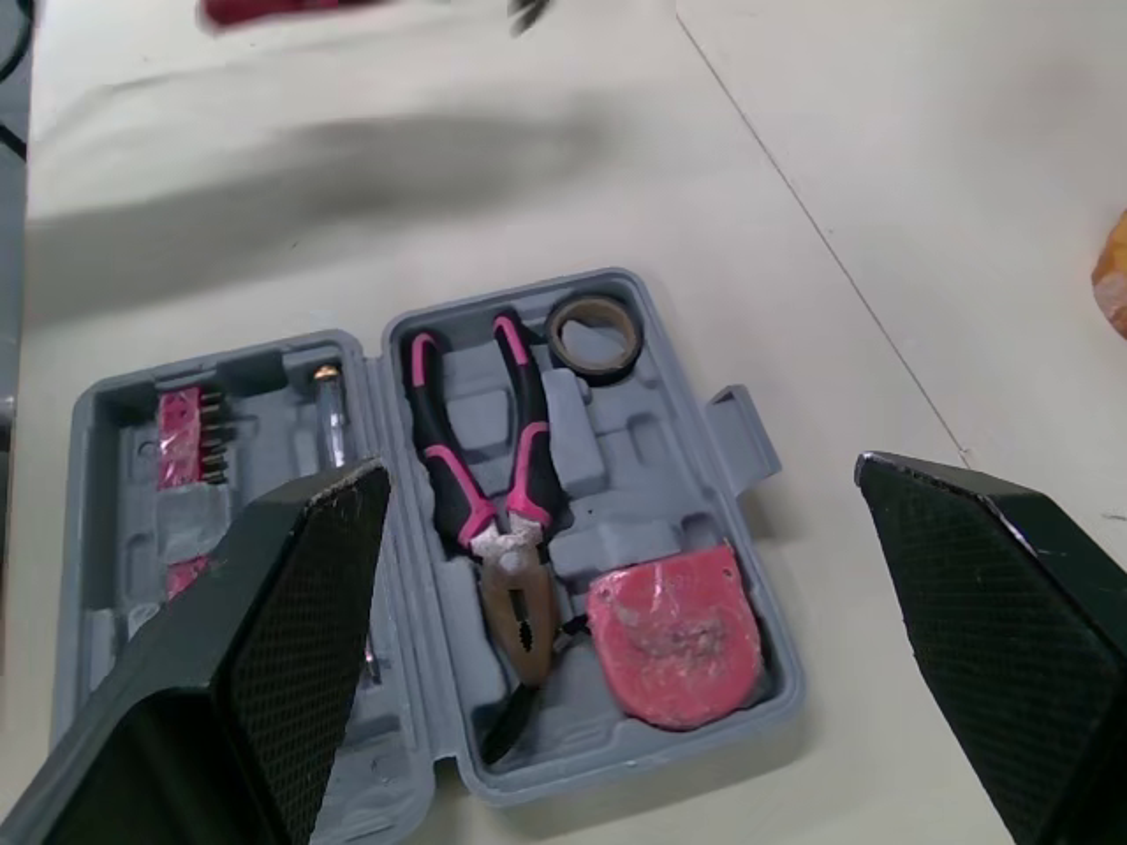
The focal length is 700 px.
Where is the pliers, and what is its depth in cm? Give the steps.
Pixel: (518, 597)
Edges: (433, 516), (563, 489)
Size in the image = √((563 − 433)² + (516 − 489)²) = 133 px
Real size ≈ 5.1 cm
Depth = focal length × real size ÷ size in the image = 700 × 5.1 ÷ 133 = 26.8 cm
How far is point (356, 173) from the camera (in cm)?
37.2
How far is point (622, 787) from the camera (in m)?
0.233
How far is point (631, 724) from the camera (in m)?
0.233
